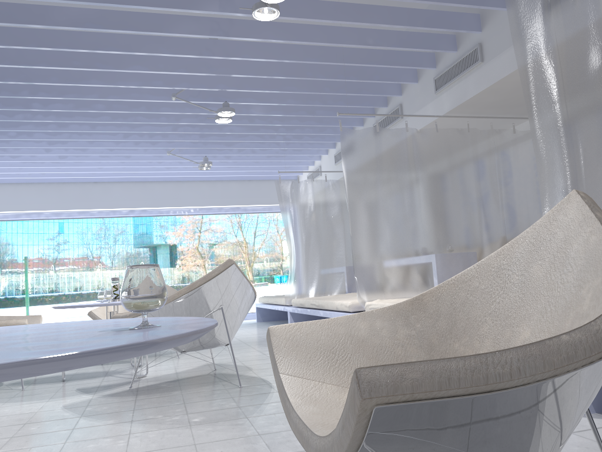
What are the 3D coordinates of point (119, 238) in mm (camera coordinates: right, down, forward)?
(-3567, 237, 10254)

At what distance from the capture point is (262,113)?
18.9 feet

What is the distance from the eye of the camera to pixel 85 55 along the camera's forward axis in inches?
170

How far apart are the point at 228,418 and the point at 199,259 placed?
845 cm

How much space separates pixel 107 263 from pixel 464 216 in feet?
25.1

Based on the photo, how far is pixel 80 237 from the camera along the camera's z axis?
10.1 m

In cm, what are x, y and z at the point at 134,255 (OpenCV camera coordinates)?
(-328, 57, 1029)

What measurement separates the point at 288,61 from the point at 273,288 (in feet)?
23.2

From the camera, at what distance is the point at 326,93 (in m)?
5.24

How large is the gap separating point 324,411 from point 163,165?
281 inches

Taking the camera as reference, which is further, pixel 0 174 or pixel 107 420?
pixel 0 174

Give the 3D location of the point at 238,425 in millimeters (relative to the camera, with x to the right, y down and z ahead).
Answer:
(-263, 847, 2212)

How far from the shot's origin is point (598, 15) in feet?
7.60

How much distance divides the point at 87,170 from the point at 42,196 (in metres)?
1.09

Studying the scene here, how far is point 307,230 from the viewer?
6.51 m

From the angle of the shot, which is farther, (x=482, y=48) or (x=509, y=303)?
(x=482, y=48)

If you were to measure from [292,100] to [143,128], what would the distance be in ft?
6.08

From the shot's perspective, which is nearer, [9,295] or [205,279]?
[205,279]

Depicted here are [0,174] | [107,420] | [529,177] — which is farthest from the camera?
[0,174]

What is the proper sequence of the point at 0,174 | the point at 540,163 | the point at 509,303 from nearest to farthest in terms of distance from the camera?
1. the point at 509,303
2. the point at 540,163
3. the point at 0,174

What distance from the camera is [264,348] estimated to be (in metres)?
4.88

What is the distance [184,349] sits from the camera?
317cm

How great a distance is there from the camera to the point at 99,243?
10.1 metres
